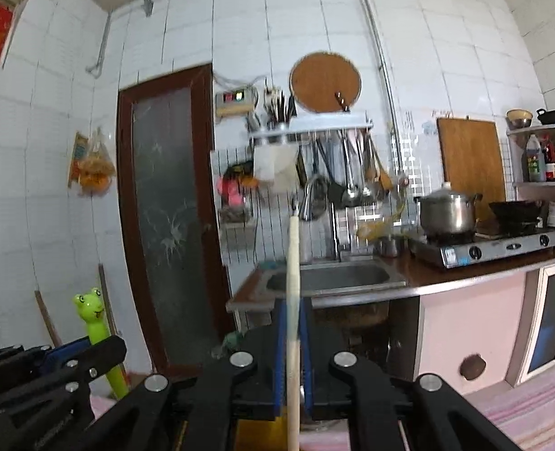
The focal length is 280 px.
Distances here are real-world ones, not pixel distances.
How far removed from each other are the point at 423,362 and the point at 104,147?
1949 mm

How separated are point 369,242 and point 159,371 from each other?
1.558 metres

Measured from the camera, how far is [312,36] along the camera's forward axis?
128.6 cm

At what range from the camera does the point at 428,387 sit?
57 millimetres

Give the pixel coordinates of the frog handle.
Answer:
[98, 334]

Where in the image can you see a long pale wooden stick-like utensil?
(293, 297)

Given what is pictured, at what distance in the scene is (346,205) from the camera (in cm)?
120.5

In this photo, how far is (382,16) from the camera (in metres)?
1.224

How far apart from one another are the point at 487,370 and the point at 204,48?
222.3 cm

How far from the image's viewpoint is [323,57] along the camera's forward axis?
1273 millimetres

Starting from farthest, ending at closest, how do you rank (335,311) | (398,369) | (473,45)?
(473,45) → (398,369) → (335,311)

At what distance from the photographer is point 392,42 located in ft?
4.059

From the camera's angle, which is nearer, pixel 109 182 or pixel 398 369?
pixel 398 369

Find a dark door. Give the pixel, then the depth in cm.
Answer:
(172, 217), 147.1 cm

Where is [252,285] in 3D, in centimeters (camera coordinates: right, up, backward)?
(-9.6, -22.4, -103.0)

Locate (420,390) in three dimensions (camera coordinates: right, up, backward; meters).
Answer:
(0.038, -0.044, -0.057)

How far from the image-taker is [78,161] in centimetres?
135.0

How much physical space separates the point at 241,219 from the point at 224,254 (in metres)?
0.256

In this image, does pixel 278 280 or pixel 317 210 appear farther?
pixel 317 210

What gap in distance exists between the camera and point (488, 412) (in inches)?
8.47
